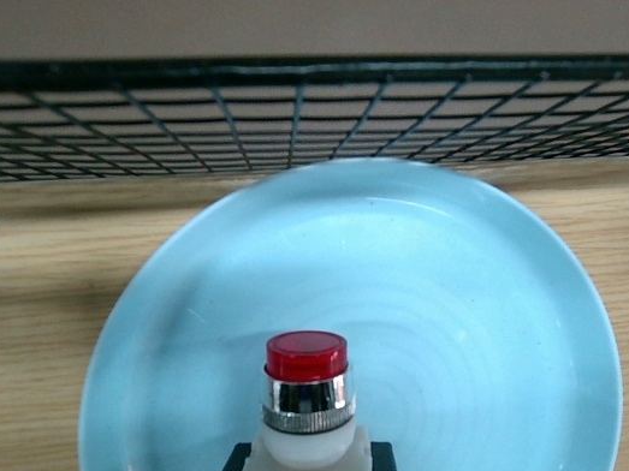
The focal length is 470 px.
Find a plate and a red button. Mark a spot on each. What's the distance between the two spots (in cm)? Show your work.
Plate: pixel (472, 317), depth: about 17.4 cm
Red button: pixel (300, 355), depth: about 12.9 cm
Gap in the image plane: about 6.0 cm
Depth gap = 17.4 - 12.9 = 4.5 cm
Total distance = sqrt(gap in the image plane^2 + depth gap^2) = sqrt(6.0^2 + 4.5^2) = 7.5 cm
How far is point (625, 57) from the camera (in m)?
0.07
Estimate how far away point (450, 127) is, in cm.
11.0
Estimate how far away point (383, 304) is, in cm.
16.7
